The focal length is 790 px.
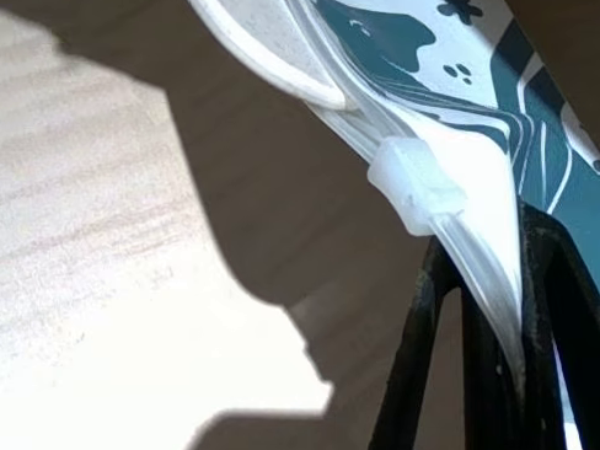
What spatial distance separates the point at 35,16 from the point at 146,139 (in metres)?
0.052

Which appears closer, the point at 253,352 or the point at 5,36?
the point at 253,352

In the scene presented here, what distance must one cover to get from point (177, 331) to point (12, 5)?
0.113 metres

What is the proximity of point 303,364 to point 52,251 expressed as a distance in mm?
78

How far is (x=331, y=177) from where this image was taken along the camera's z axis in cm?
24.9

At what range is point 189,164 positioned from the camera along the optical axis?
24.7cm

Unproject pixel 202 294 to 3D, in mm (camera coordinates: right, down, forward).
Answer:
(-27, 20, 236)

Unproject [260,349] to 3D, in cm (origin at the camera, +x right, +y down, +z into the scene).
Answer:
(-1.1, 3.6, 23.2)

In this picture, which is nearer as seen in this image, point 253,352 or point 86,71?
point 253,352

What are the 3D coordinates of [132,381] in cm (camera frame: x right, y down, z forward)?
(-4.5, 4.3, 22.7)

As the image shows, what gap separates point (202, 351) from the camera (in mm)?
231

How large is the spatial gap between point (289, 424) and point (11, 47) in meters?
0.140

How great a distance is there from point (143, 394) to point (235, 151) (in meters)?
0.077

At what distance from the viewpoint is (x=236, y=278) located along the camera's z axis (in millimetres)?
237

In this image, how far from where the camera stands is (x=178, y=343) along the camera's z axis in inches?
9.09

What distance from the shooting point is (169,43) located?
0.849 feet

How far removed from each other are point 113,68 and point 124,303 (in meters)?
0.073

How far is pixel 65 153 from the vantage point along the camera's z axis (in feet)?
0.806

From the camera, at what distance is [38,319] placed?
23.1cm

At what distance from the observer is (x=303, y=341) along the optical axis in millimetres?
233
